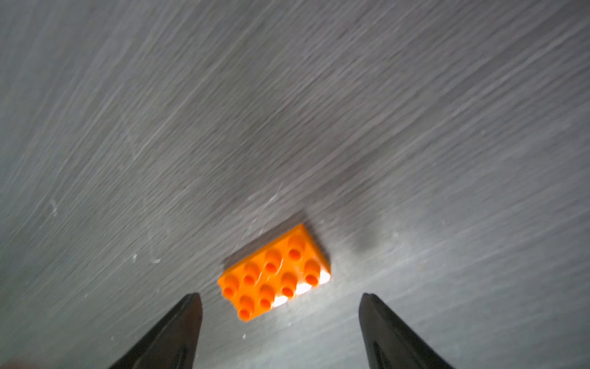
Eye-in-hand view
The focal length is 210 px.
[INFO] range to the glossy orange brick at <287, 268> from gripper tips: 2.1 cm
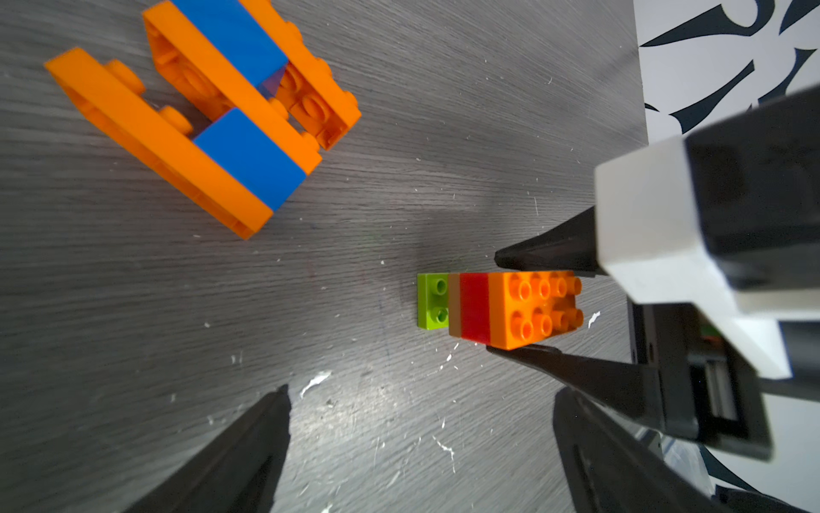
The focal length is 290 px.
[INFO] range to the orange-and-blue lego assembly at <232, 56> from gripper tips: 13.2 cm
